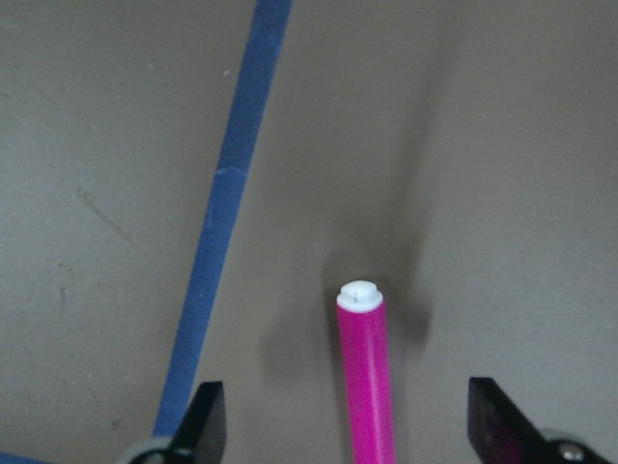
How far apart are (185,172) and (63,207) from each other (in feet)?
0.140

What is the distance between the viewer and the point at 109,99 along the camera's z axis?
0.453 feet

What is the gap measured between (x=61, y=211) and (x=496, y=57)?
5.76 inches

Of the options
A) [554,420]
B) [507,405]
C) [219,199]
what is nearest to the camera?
[507,405]

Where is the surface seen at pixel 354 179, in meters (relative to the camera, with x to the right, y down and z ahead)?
(0.014, -0.017, 0.146)

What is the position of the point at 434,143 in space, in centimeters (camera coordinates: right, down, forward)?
(3.9, -2.8, 14.3)

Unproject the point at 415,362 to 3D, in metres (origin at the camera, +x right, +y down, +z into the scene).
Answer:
(0.038, 0.047, 0.164)

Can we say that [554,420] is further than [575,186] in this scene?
Yes

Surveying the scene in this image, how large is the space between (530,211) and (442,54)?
2.31 inches

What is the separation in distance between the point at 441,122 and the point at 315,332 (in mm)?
83

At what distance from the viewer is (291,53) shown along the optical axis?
13.5 cm

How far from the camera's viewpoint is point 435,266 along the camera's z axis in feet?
0.506

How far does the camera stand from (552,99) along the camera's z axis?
13.9cm

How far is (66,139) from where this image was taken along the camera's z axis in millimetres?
141

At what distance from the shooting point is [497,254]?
0.153 metres

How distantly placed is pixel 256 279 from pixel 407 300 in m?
0.053

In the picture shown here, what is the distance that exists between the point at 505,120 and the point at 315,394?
0.380ft

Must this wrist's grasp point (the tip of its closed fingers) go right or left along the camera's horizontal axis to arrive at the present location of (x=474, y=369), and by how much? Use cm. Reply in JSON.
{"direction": "right", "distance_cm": 4.8}

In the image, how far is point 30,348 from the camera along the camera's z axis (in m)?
0.161

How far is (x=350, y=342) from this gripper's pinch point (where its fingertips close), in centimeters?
2.3

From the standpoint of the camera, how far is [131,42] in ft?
0.439

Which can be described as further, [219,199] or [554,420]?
[554,420]

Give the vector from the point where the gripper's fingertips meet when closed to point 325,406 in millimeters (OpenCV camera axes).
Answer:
(-6, 8, 9)

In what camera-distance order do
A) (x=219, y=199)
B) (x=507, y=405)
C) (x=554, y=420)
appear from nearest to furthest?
(x=507, y=405), (x=219, y=199), (x=554, y=420)

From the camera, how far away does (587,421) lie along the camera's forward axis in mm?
172

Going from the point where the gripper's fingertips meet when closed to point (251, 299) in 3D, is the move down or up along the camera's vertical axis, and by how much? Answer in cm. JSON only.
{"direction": "up", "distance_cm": 3.4}

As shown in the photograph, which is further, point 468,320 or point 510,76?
point 468,320
